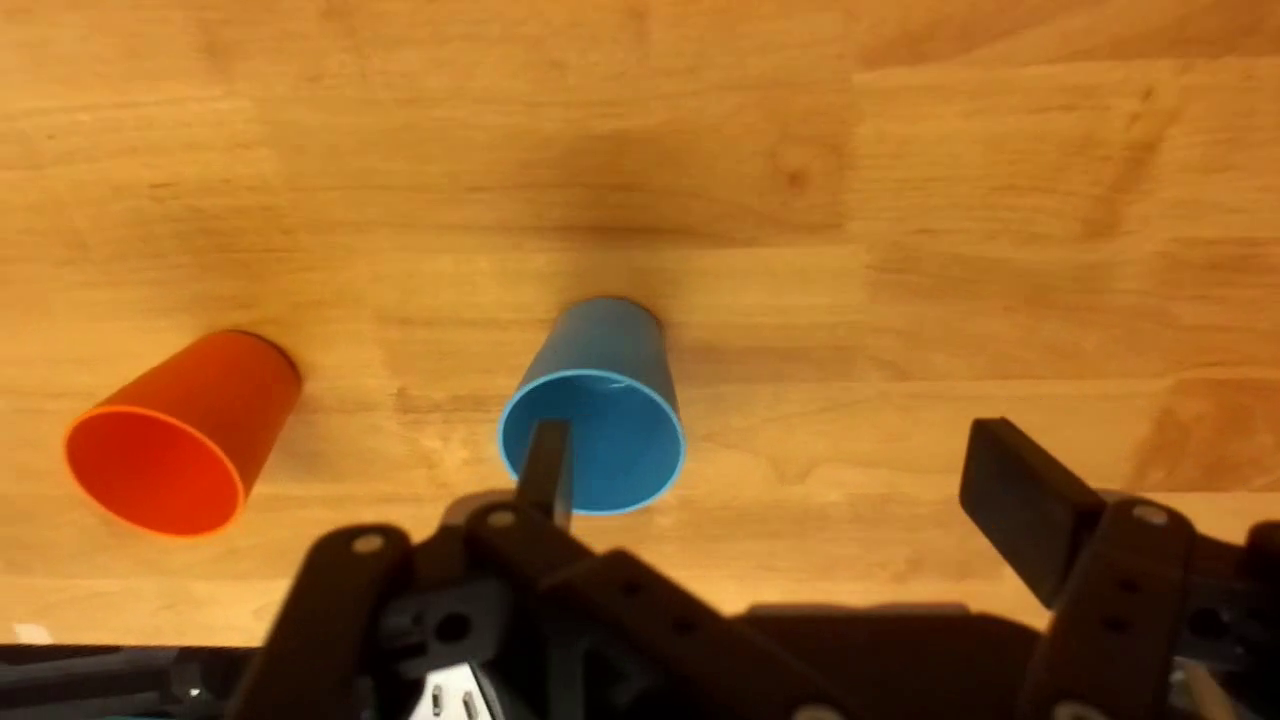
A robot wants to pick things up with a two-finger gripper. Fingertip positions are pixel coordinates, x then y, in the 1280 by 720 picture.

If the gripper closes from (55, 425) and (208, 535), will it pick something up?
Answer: No

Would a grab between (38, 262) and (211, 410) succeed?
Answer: No

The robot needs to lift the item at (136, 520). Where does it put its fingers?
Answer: [[98, 378], [273, 489]]

